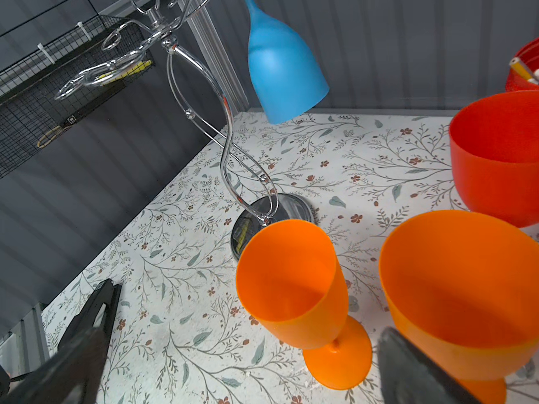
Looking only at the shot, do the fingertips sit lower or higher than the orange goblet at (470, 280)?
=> In the shot, the fingertips appear lower than the orange goblet at (470, 280).
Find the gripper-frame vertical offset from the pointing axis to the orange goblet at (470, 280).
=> You'd move 6 cm down.
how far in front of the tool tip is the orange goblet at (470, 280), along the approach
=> The orange goblet at (470, 280): 9 cm.
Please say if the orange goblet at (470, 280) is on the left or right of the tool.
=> Right, judging by the image.
